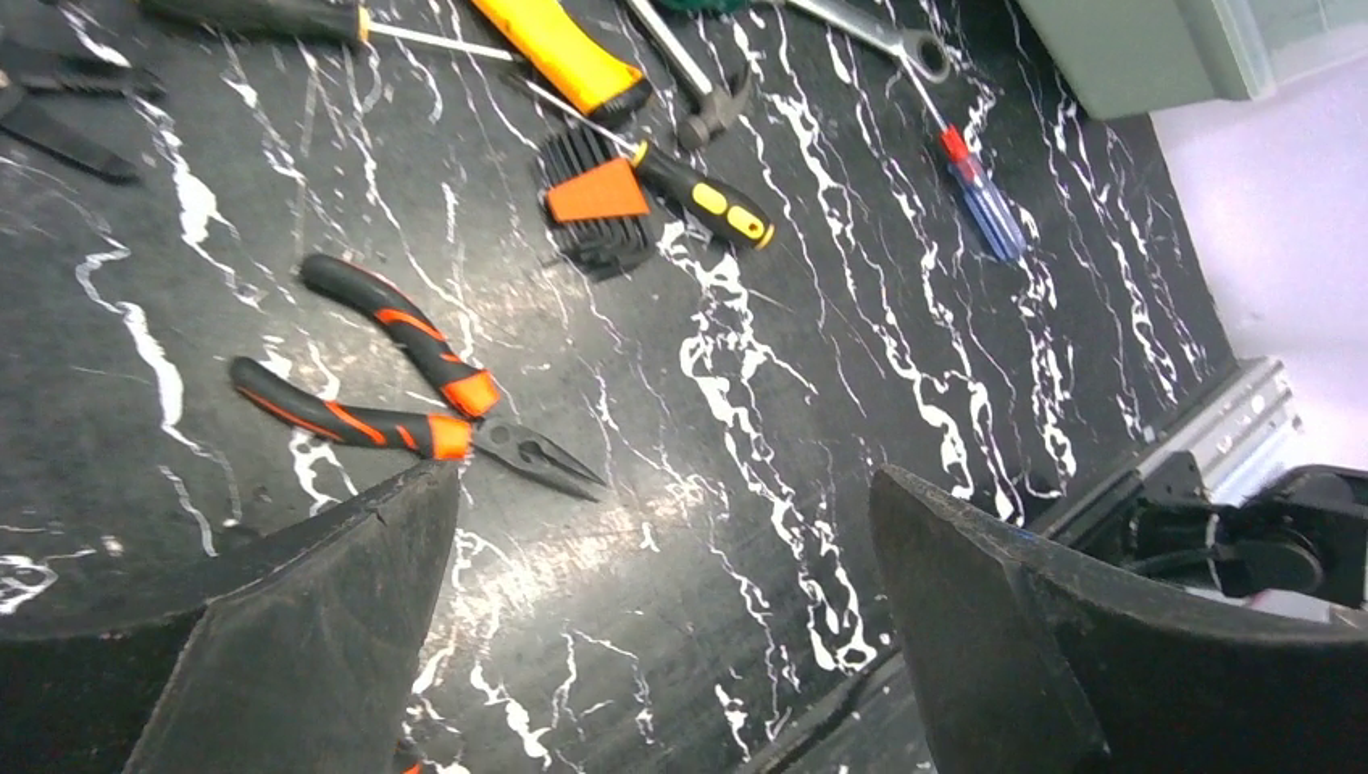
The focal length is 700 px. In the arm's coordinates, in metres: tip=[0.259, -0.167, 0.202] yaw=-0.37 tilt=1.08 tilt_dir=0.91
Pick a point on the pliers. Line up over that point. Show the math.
Pliers: pixel (439, 436)
Spot straight below the gripper: (467, 481)
Offset right in the image: about -0.016 m
Offset up in the image: about 0.019 m
Image right, in the arm's axes = (cos(yaw), sin(yaw)) = (cos(-0.37), sin(-0.37)) = (0.932, -0.362)
Image up, in the arm's axes = (-sin(yaw), cos(yaw)) = (0.362, 0.932)
Move = offset right * image right + offset up * image up = -0.016 * (0.932, -0.362) + 0.019 * (0.362, 0.932) = (-0.008, 0.024) m
Target = tip + move = (0.259, -0.167) + (-0.008, 0.024) = (0.251, -0.143) m
Distance to move = sqrt((-0.008)^2 + 0.024^2) = 0.025 m
Lined up before the move (within 0.02 m)? 0.025 >= 0.02, so no
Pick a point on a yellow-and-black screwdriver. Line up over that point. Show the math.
Yellow-and-black screwdriver: pixel (720, 205)
Spot straight below the gripper: (467, 481)
Offset right in the image: about 0.119 m
Offset up in the image: about 0.144 m
Image right, in the arm's axes = (cos(yaw), sin(yaw)) = (cos(-0.37), sin(-0.37)) = (0.932, -0.362)
Image up, in the arm's axes = (-sin(yaw), cos(yaw)) = (0.362, 0.932)
Move = offset right * image right + offset up * image up = 0.119 * (0.932, -0.362) + 0.144 * (0.362, 0.932) = (0.163, 0.091) m
Target = tip + move = (0.259, -0.167) + (0.163, 0.091) = (0.422, -0.076) m
Distance to move = sqrt(0.163^2 + 0.091^2) = 0.187 m
Lined up before the move (within 0.02 m)? 0.187 >= 0.02, so no
